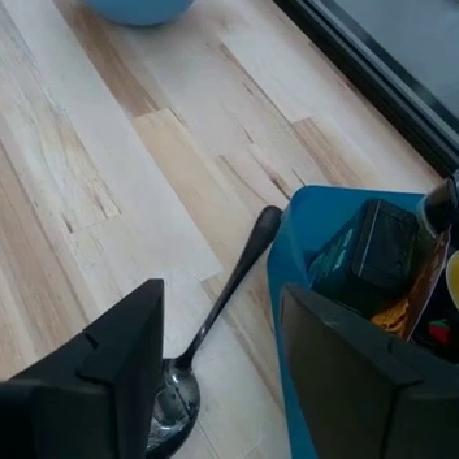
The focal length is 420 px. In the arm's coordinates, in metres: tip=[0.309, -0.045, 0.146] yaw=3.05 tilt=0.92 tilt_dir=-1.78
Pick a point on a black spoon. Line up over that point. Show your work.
Black spoon: pixel (177, 398)
Spot straight below the gripper: (165, 397)
Error right in the image ≈ 0.007 m
Error up in the image ≈ 0.000 m
Image right, in the arm's axes = (cos(yaw), sin(yaw)) = (cos(3.05), sin(3.05)) = (-0.996, 0.091)
Image up, in the arm's axes = (-sin(yaw), cos(yaw)) = (-0.091, -0.996)
Move = error right × image right + error up × image up = 0.007 × (-0.996, 0.091) + 0.000 × (-0.091, -0.996) = (-0.007, 0.001) m
Target = tip + move = (0.309, -0.045) + (-0.007, 0.001) = (0.302, -0.044) m
Distance to move = √((-0.007)² + 0.001²) = 0.007 m
Lined up before the move (within 0.02 m)? 0.007 < 0.02, so yes
